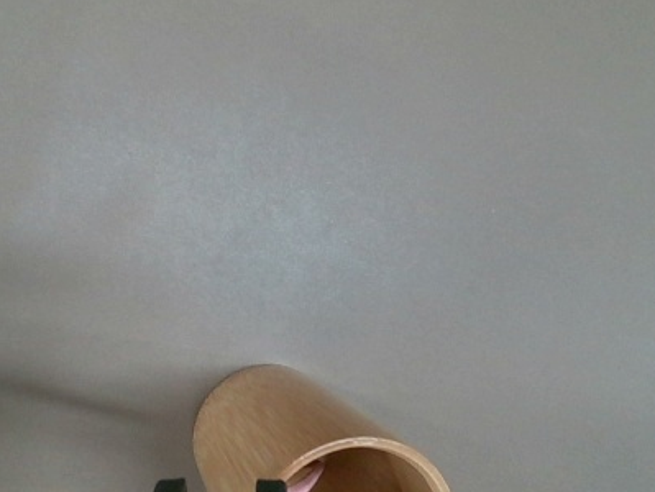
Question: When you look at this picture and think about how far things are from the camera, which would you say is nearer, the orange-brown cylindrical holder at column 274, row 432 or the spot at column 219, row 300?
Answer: orange-brown cylindrical holder at column 274, row 432

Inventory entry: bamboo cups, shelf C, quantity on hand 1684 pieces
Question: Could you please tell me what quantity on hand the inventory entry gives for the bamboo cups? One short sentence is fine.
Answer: The entry lists 1684 pieces on hand.

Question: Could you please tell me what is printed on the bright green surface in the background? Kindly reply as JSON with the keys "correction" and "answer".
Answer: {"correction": "The surface is grey, not bright green.", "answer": "No printing is visible on it."}

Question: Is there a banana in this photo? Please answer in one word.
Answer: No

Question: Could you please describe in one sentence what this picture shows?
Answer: A light-brown, wood-look cylindrical container lies on a plain grey surface with something pink inside it, and two dark gripper tips show at the bottom edge.

